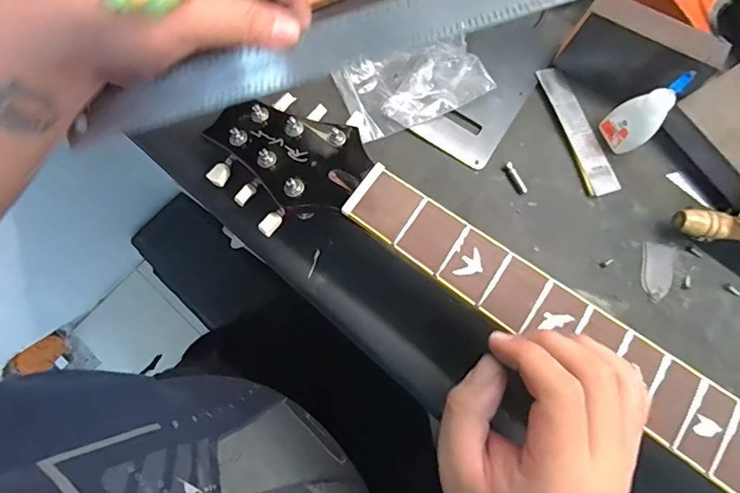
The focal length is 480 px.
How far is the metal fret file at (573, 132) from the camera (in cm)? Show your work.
Opposite edges: (549, 68), (606, 195)
True span: about 11.7 cm
Apparent span = sqrt((606 - 549)^2 + (195 - 68)^2) = 139 px
Distance from the camera = focal length * true span / apparent span = 480 * 11.7 / 139 = 40.4 cm
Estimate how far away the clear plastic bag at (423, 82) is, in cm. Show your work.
Opposite edges: (347, 123), (490, 75)
True span: about 12.9 cm
Apparent span = sqrt((490 - 347)^2 + (123 - 75)^2) = 151 px
Distance from the camera = focal length * true span / apparent span = 480 * 12.9 / 151 = 41.0 cm
